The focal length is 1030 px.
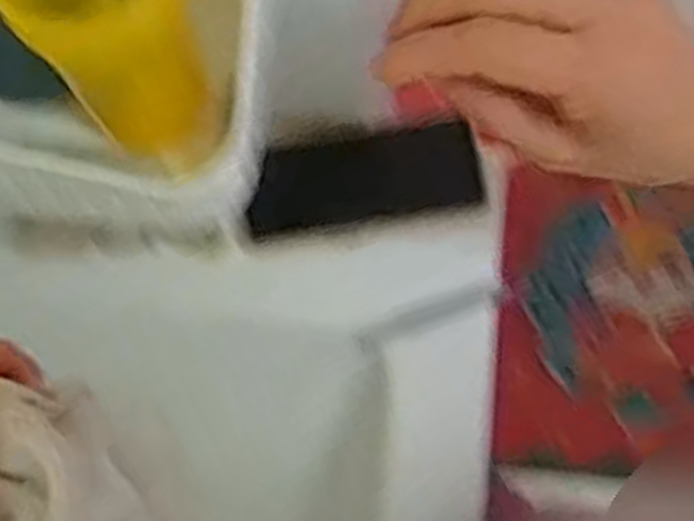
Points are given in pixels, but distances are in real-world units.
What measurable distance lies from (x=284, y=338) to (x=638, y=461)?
0.866 meters

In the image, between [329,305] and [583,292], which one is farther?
[583,292]

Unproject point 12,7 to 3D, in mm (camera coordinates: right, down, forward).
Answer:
(-126, -95, 376)

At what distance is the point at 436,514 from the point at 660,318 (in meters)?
0.866

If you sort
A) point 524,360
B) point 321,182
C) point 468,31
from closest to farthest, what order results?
point 468,31
point 321,182
point 524,360

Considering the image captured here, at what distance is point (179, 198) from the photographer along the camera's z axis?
1.444 ft

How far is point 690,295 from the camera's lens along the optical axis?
4.695 ft

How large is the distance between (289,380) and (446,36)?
15.41 inches

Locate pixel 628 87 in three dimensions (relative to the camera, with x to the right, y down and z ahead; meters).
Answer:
(0.090, -0.055, 0.327)

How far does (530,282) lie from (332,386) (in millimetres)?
794

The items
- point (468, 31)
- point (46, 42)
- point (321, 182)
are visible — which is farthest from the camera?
point (321, 182)

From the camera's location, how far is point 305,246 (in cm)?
67.9

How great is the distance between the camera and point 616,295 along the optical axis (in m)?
1.438

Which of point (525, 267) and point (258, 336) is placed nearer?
point (258, 336)

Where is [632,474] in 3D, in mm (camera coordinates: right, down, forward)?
(376, 279, 1403)

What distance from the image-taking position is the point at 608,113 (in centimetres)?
32.7

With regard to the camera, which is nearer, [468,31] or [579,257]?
[468,31]

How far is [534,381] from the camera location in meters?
1.404

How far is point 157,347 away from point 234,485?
103 millimetres

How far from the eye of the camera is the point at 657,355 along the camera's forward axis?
56.17 inches

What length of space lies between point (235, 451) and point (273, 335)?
0.079 meters

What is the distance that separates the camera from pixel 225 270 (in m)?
0.682

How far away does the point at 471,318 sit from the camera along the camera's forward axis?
0.663 meters
